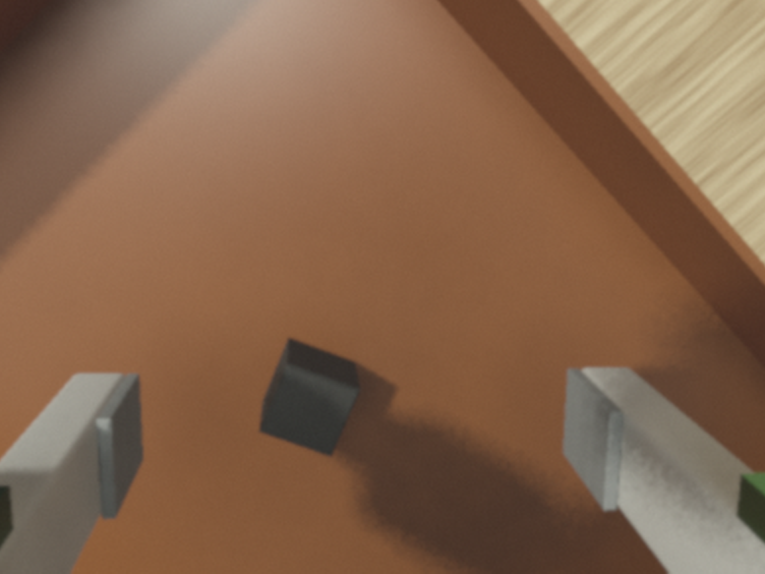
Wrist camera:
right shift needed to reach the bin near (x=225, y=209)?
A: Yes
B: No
B
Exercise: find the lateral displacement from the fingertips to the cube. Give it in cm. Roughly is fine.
1 centimeter to the left.
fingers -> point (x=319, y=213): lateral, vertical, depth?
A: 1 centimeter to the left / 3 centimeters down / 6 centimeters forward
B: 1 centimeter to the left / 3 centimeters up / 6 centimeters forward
B
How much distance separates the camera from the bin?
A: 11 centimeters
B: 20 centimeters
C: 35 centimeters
B
